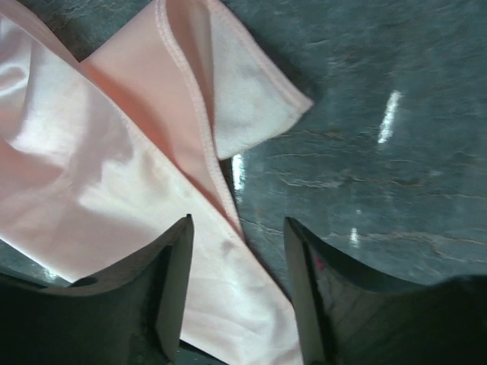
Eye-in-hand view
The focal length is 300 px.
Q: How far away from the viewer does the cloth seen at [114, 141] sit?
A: About 214 mm.
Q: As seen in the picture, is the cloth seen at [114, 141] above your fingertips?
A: Yes.
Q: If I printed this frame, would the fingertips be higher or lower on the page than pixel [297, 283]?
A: Higher.
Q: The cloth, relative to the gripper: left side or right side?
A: Left.
